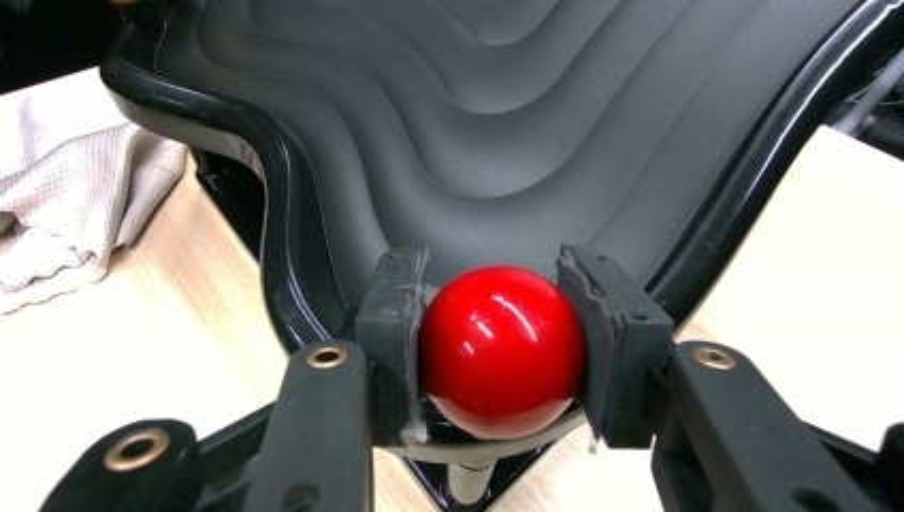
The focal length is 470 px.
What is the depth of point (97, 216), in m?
0.280
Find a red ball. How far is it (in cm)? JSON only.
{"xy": [499, 346], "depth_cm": 7.8}
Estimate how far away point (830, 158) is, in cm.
34.3
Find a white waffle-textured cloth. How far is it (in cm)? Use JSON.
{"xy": [88, 169], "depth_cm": 30.0}
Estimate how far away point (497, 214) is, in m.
0.162
